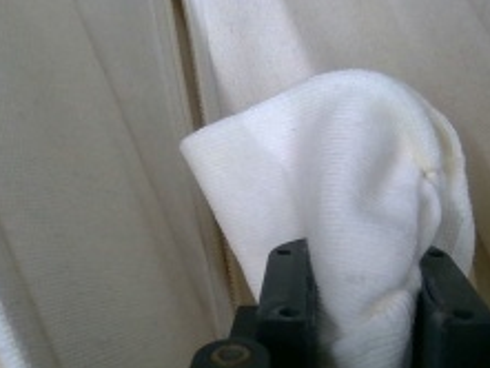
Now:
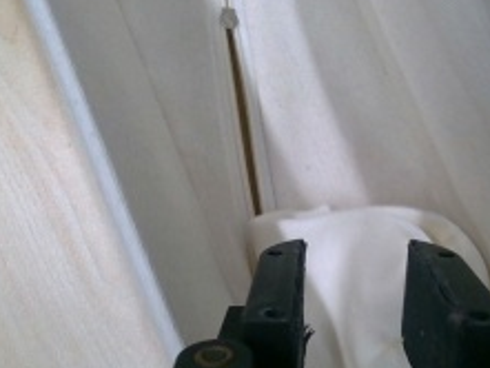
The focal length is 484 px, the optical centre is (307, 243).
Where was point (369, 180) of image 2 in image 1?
hidden
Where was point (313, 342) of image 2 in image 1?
hidden
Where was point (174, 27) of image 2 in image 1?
out of view
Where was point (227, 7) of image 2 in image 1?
out of view
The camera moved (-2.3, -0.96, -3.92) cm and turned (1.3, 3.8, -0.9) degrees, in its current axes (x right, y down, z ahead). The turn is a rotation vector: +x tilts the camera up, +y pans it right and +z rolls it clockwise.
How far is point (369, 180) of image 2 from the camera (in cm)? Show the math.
Same point in image 1: hidden, so can't triangulate
Estimated depth ~ 19.7 cm
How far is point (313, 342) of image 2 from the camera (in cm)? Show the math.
Same point in image 1: hidden, so can't triangulate
Estimated depth ~ 16.0 cm
